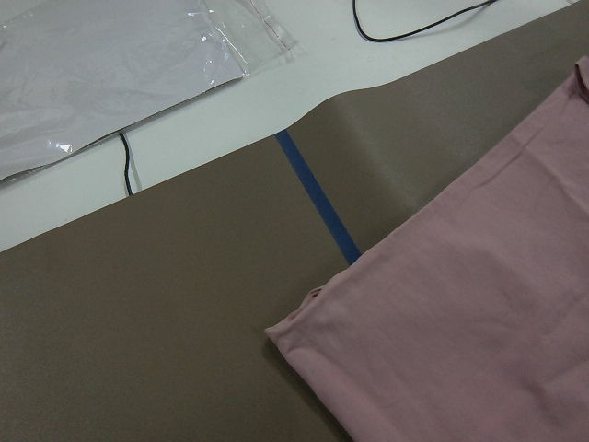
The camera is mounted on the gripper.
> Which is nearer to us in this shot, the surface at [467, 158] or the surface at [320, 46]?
the surface at [467, 158]
